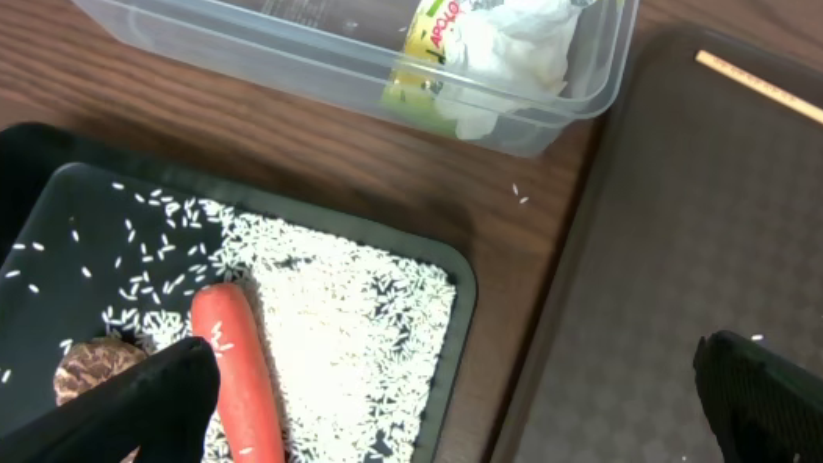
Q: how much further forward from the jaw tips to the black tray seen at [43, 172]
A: 19.1 cm
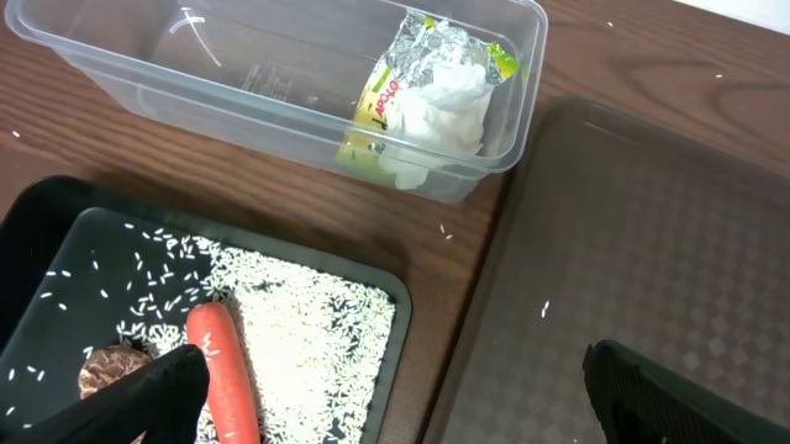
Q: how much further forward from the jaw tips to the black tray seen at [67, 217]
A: 19.0 cm
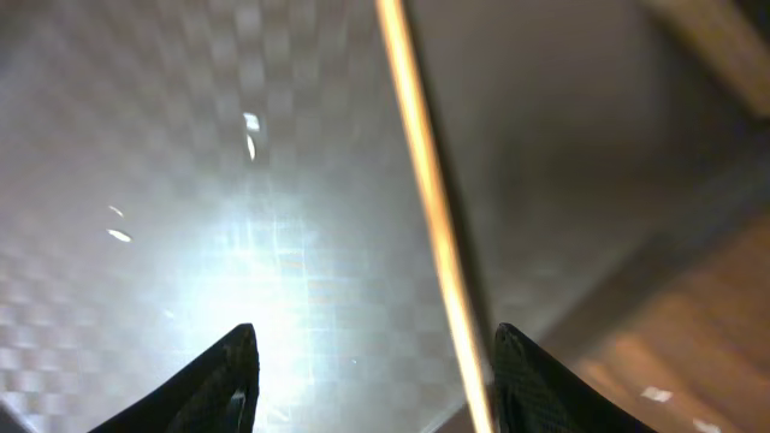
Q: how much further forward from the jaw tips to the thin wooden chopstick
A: 9.5 cm
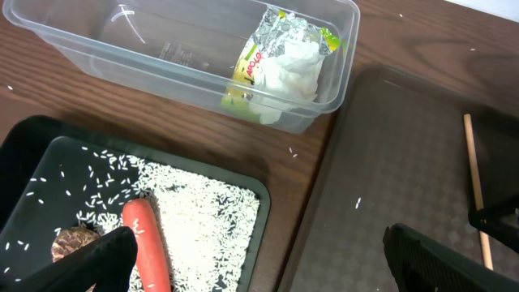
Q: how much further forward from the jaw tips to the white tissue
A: 21.0 cm
